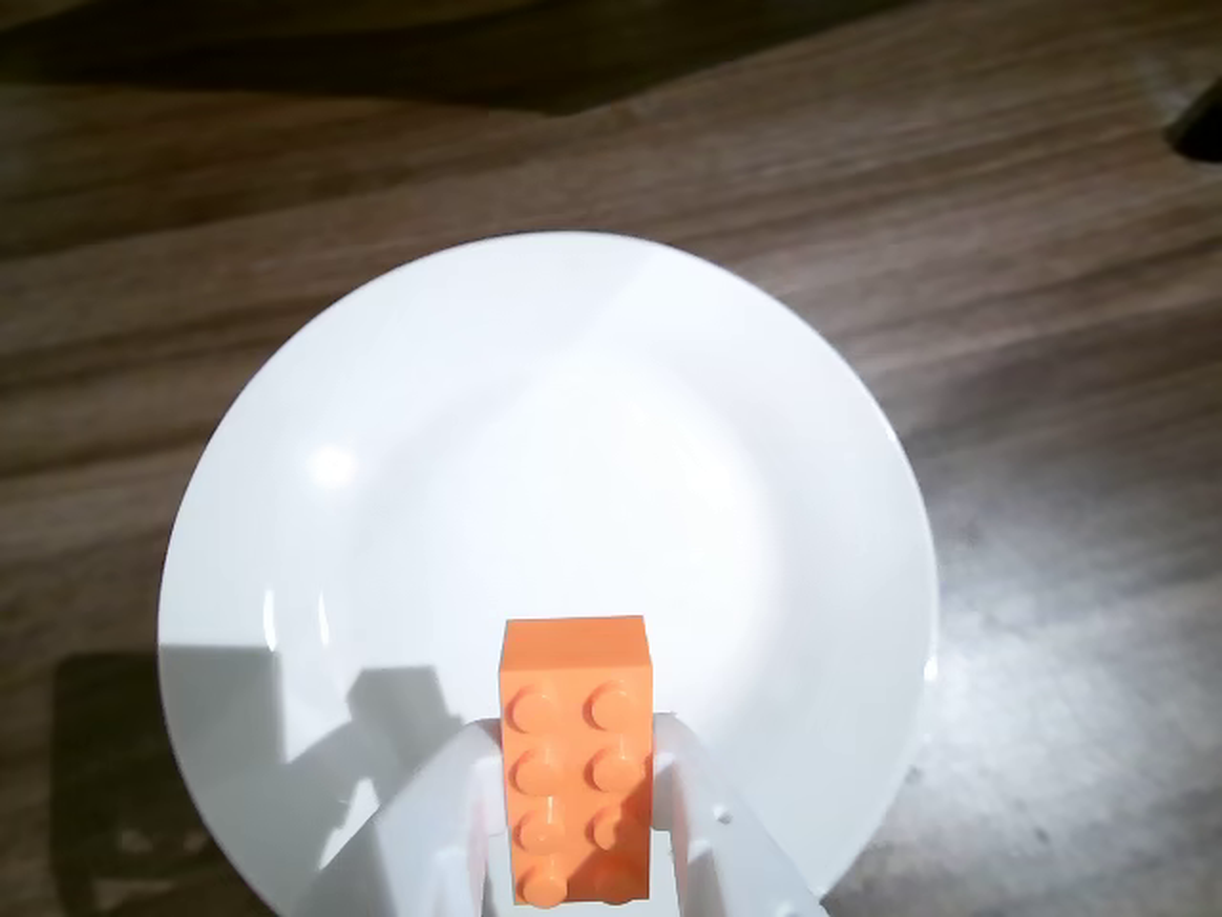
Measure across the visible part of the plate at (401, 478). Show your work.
Real size ≈ 16.4 cm
Edge pixels: (165, 572), (935, 559)
Size in pixels = √((935 - 165)² + (572 - 559)²) = 770 px
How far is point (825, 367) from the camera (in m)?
0.159
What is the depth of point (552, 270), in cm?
17.0
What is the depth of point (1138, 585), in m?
0.154
